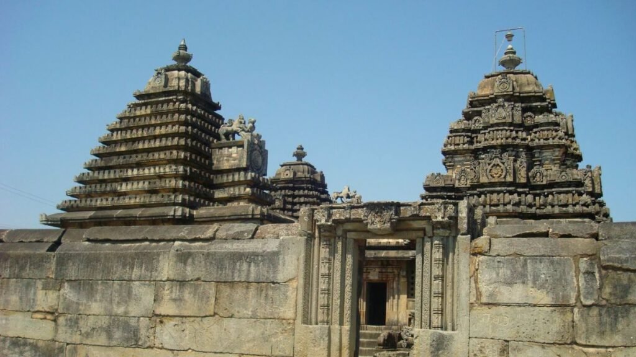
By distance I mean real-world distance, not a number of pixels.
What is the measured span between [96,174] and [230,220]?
4.98 meters

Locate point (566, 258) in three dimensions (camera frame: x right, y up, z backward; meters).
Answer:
(3.14, -1.02, -8.39)

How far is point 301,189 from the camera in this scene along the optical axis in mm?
34500

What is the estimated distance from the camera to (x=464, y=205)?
889 centimetres

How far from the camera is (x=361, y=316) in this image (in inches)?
994

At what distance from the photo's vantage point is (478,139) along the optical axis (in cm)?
2730

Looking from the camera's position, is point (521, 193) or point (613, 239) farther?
point (521, 193)

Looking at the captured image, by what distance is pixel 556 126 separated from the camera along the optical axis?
26312 mm

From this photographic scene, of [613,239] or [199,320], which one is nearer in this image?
[613,239]

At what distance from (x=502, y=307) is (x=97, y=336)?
6.54m

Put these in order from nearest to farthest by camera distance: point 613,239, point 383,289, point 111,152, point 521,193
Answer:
point 613,239, point 111,152, point 521,193, point 383,289

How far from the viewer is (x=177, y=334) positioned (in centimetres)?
1037

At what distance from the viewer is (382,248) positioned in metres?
25.2

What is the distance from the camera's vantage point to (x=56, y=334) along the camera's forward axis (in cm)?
1130

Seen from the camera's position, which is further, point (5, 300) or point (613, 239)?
point (5, 300)

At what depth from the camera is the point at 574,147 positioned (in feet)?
94.2

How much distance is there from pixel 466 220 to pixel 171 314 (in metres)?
4.85

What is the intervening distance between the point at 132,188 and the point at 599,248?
43.0 ft

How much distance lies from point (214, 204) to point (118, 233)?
6.98m

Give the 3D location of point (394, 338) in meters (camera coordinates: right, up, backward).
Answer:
(2.33, -4.85, -20.17)

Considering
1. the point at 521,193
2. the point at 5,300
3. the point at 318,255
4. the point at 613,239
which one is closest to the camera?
the point at 613,239

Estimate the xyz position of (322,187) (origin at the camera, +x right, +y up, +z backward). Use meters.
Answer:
(0.25, -0.48, -35.38)

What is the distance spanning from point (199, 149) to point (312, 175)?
16786 mm
